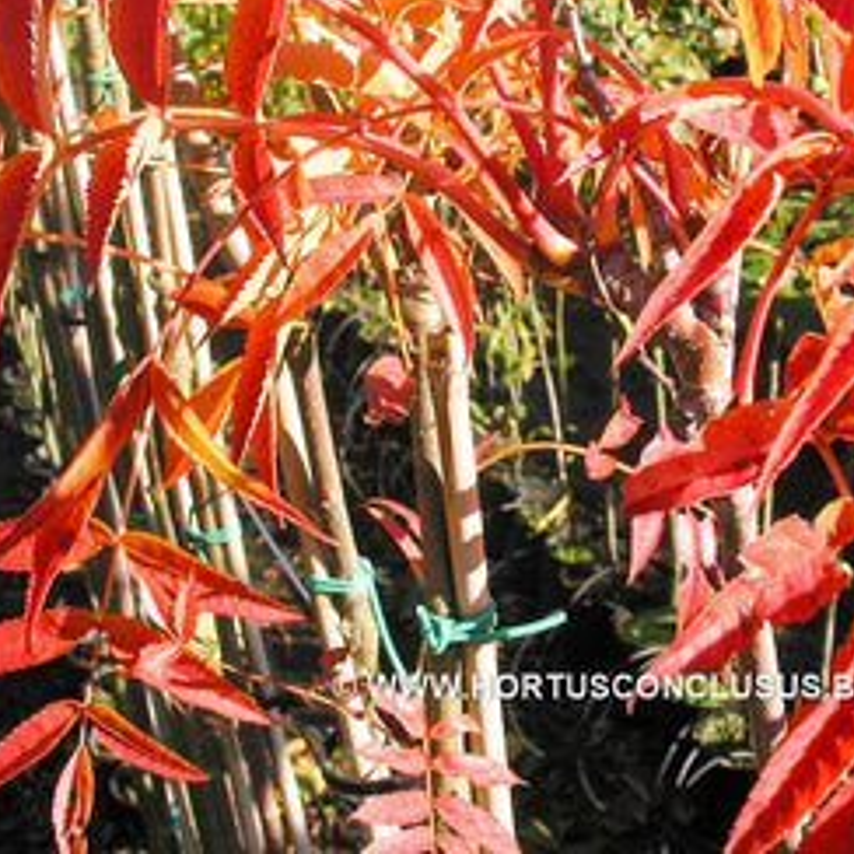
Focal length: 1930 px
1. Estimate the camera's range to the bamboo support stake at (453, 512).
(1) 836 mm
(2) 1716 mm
(1) 836 mm
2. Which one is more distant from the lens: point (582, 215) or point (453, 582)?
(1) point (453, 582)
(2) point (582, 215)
(1) point (453, 582)
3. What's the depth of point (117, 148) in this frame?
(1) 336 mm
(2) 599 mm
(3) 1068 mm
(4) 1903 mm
(2) 599 mm
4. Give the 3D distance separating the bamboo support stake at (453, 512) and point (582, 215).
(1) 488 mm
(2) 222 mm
(2) 222 mm
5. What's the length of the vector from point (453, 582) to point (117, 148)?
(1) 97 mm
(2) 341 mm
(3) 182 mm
(2) 341 mm
